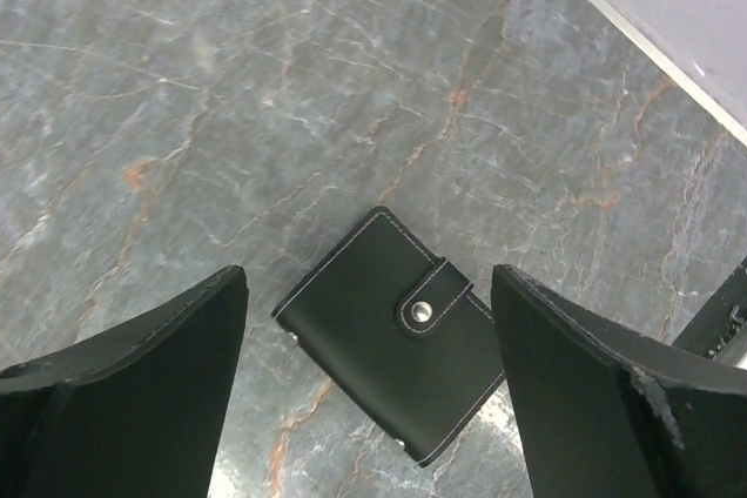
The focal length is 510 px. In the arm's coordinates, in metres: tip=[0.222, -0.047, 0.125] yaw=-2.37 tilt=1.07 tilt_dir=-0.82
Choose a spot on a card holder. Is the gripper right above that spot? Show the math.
Card holder: pixel (384, 315)
Going straight down, the gripper lands at: (364, 290)
Offset right in the picture ≈ 0.011 m
Offset up in the picture ≈ -0.012 m
Picture right, in the arm's axes = (cos(yaw), sin(yaw)) = (cos(-2.37), sin(-2.37)) = (-0.717, -0.697)
Picture up, in the arm's axes = (-sin(yaw), cos(yaw)) = (0.697, -0.717)
Move = offset right · picture right + offset up · picture up = 0.011 · (-0.717, -0.697) + (-0.012) · (0.697, -0.717) = (-0.016, 0.001) m
New position = tip + move = (0.222, -0.047) + (-0.016, 0.001) = (0.206, -0.046) m
Distance to move = √((-0.016)² + 0.001²) = 0.016 m
Lined up (within 0.02 m)? 0.016 < 0.02, so yes
